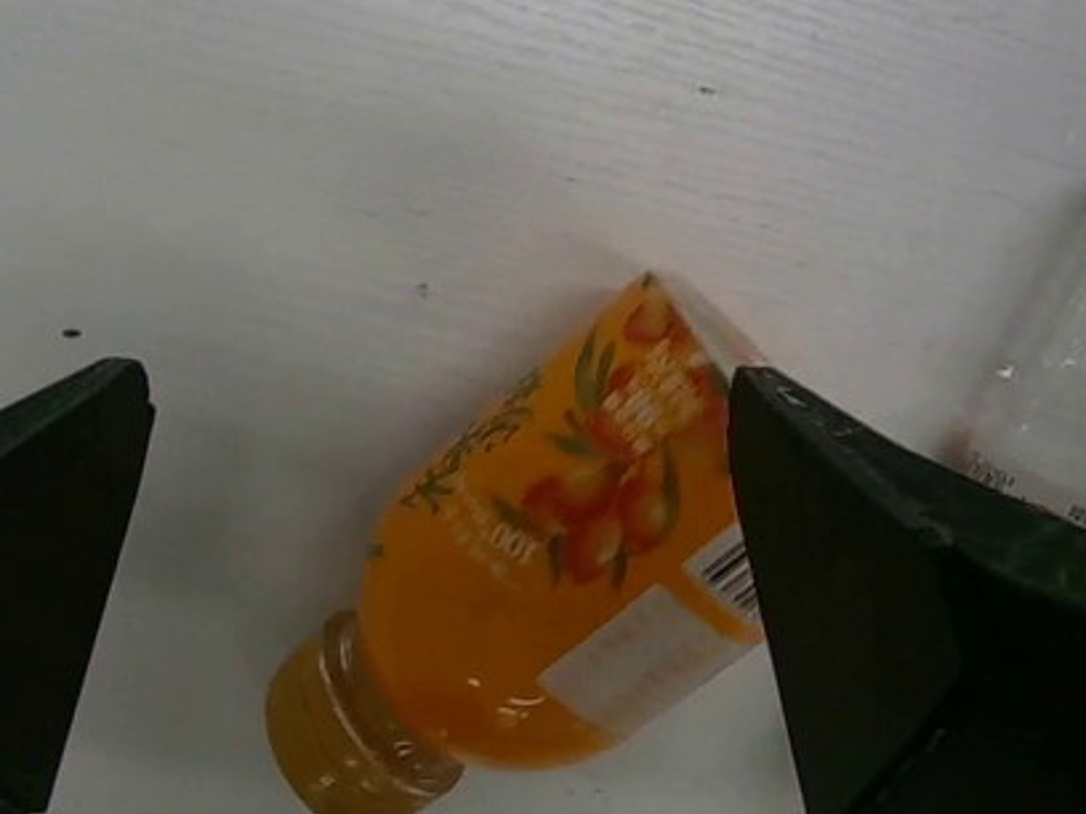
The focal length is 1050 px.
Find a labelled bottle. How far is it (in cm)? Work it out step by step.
Position in the image: (557, 586)
Edge pixels: (429, 462), (651, 718)
Size in pixels = √((651 − 429)² + (718 − 462)²) = 339 px
Actual size ≈ 5.5 cm
Depth = focal length × actual size ÷ size in pixels = 1050 × 5.5 ÷ 339 = 17.0 cm
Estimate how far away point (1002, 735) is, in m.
0.072
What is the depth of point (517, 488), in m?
0.168
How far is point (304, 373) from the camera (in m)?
0.228
